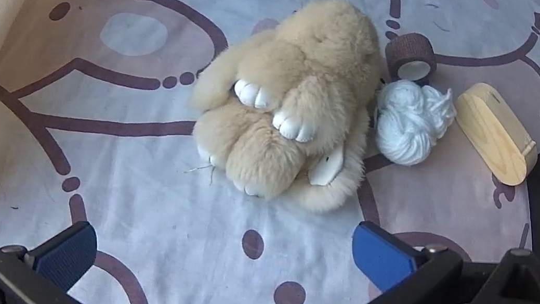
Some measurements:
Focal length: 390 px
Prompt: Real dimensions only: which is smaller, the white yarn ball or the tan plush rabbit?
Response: the white yarn ball

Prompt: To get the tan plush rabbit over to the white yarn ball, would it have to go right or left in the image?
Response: right

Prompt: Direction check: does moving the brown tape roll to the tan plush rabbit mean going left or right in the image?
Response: left

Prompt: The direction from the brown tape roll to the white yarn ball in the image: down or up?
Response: down

